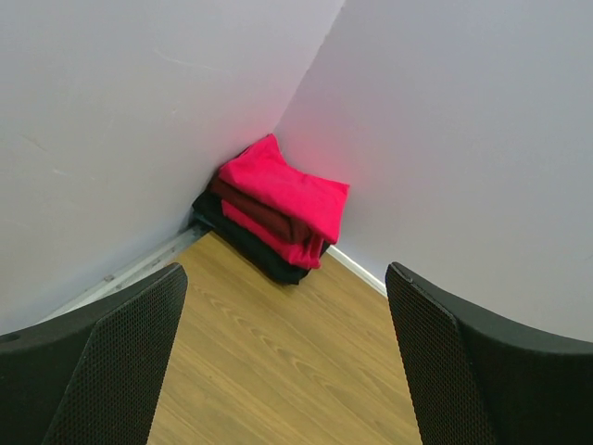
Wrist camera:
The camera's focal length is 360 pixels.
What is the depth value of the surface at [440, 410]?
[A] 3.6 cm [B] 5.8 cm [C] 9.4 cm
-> C
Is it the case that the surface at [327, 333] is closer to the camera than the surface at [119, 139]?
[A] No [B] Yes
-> A
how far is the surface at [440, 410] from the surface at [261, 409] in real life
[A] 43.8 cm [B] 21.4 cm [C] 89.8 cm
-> A
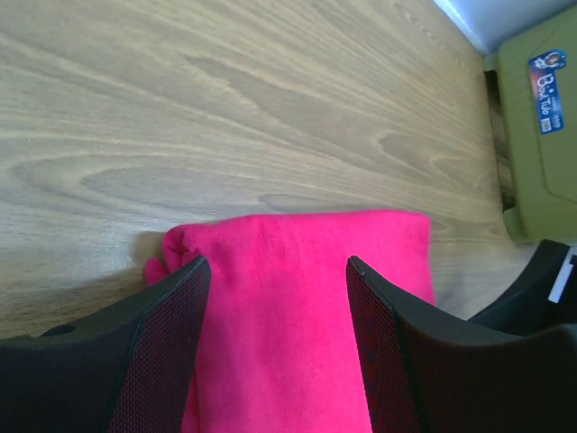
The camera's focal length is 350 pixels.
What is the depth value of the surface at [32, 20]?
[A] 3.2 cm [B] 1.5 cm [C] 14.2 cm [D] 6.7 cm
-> C
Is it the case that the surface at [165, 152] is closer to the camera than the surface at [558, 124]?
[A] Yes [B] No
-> A
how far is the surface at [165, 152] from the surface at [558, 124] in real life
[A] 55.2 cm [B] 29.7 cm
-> A
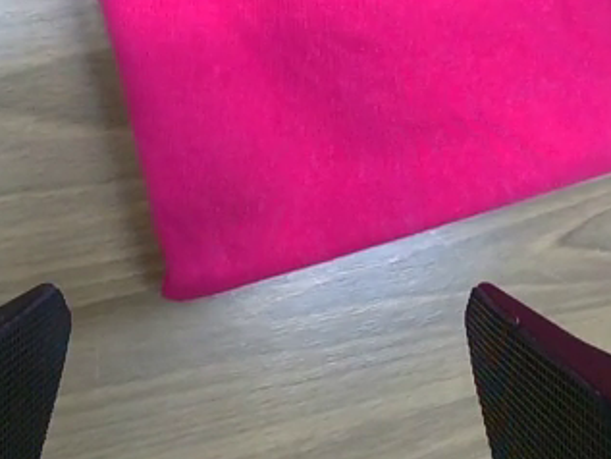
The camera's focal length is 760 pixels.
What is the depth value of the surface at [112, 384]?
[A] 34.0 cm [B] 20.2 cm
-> B
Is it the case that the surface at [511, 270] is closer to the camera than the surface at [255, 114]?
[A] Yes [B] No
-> B
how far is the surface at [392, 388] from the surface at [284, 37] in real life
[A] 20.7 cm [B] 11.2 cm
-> B
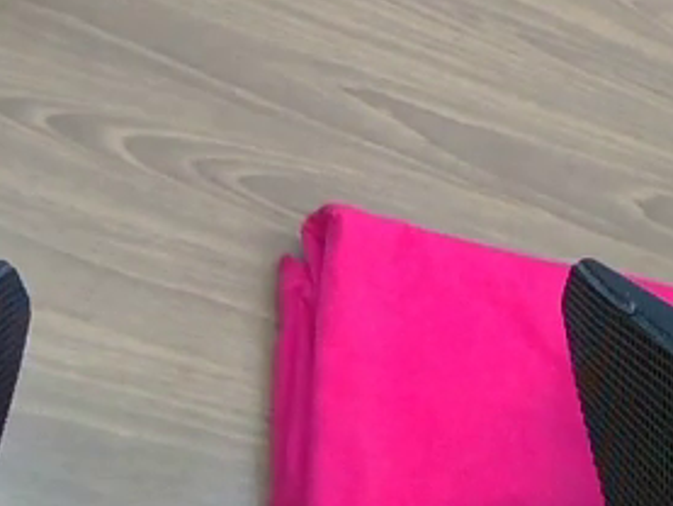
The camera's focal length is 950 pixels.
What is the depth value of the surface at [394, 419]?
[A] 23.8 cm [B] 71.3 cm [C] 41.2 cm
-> C
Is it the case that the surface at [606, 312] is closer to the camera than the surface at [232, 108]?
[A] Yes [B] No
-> A
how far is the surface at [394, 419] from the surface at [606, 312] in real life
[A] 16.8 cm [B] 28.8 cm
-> B
